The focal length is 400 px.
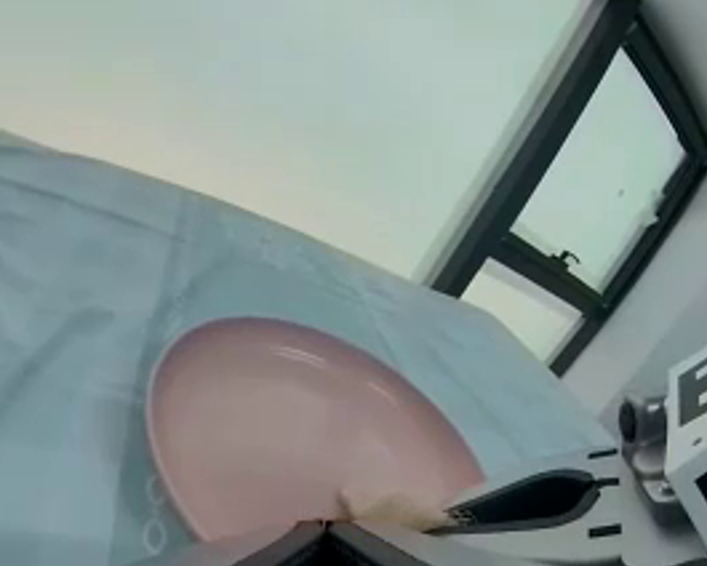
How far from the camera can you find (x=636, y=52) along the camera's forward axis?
1.103 meters

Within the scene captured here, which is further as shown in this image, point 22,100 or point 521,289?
point 521,289

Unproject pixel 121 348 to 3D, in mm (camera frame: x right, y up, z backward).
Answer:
(-163, -44, -254)

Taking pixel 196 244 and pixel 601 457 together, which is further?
pixel 196 244

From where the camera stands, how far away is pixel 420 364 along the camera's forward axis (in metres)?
0.502

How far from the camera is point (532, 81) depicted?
1.105m

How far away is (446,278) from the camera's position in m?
1.246

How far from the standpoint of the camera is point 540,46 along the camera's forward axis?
1.058 m

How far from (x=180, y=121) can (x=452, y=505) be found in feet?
3.175

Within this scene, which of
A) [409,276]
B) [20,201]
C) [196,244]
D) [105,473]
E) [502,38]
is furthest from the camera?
[409,276]

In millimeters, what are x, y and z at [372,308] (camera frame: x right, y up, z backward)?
(28, -37, -590)

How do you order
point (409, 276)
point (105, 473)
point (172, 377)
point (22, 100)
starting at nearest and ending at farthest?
point (105, 473)
point (172, 377)
point (22, 100)
point (409, 276)

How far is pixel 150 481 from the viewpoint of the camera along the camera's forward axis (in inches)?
7.14

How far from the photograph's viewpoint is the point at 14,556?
111mm

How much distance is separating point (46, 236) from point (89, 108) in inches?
26.67

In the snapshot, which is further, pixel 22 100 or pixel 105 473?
pixel 22 100

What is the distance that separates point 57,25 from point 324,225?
0.828m

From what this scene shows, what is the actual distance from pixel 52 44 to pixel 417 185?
39.26 inches

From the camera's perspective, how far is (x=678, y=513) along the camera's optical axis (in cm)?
10.5

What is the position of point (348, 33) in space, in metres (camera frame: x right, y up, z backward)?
(-0.006, 0.606, -0.902)

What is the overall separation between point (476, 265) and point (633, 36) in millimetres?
925

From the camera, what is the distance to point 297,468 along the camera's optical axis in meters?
0.249

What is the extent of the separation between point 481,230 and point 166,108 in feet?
3.023
